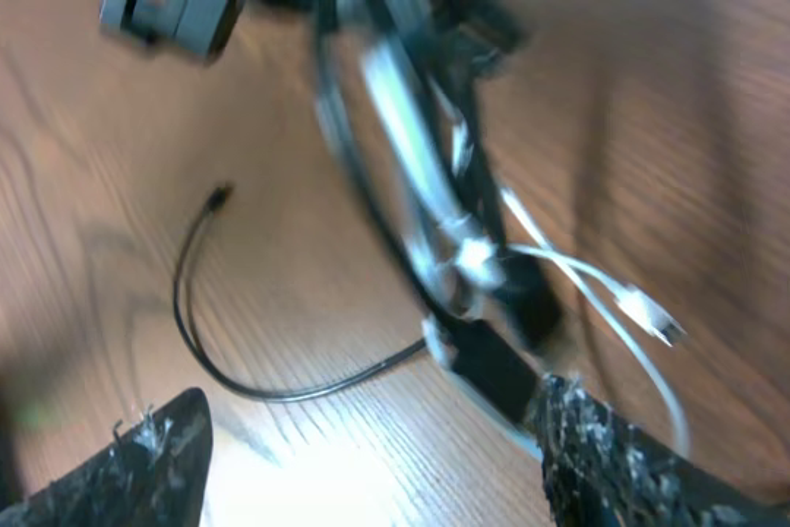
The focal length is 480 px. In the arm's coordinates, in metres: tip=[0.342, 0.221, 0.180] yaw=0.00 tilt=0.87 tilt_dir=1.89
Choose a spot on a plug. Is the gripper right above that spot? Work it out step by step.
Plug: pixel (637, 305)
Going straight down, the gripper lands at: (481, 447)
Error right in the image ~ 0.087 m
Error up in the image ~ 0.069 m
Image right, in the arm's axes = (cos(yaw), sin(yaw)) = (cos(0.00), sin(0.00)) = (1.000, 0.000)
Image up, in the arm's axes = (-sin(yaw), cos(yaw)) = (0.000, 1.000)
Move = error right * image right + error up * image up = 0.087 * (1.000, 0.000) + 0.069 * (0.000, 1.000) = (0.087, 0.069) m
Target = tip + move = (0.342, 0.221) + (0.087, 0.069) = (0.429, 0.290) m
Distance to move = sqrt(0.087**2 + 0.069**2) = 0.111 m
Lined up (within 0.02 m)? 0.111 >= 0.02, so no
